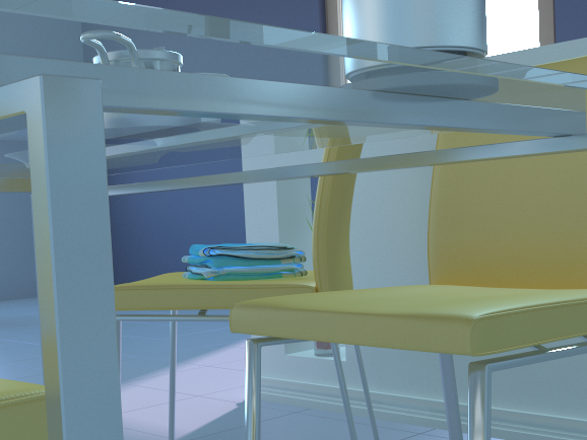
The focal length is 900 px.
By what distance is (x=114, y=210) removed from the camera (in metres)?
6.78

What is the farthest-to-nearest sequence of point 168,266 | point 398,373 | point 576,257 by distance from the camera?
point 168,266 > point 398,373 > point 576,257

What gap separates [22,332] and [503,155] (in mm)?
3782

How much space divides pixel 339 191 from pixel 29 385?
103 centimetres

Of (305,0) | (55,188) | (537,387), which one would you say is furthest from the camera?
(305,0)

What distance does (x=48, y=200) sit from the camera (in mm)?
400

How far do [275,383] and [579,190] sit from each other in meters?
1.30

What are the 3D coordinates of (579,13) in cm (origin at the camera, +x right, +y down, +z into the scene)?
(128, -92, 410)

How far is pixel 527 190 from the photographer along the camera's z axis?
1298 millimetres

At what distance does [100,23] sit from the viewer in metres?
0.42

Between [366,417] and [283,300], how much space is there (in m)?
1.09

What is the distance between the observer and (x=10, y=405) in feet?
1.85

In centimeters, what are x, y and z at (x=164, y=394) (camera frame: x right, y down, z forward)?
(-37, 50, 255)

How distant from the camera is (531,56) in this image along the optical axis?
1819mm

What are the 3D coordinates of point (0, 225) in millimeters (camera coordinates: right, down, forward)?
(-2102, 41, 6447)

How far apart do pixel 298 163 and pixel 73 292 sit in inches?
74.7

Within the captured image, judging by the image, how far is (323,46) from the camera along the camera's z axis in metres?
0.53

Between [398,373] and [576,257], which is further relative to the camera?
[398,373]

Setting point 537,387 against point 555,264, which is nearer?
point 555,264

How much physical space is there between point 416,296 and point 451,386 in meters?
0.33

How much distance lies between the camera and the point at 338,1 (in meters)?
5.19

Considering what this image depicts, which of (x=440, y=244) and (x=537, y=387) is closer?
(x=440, y=244)

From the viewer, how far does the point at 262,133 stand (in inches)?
38.6
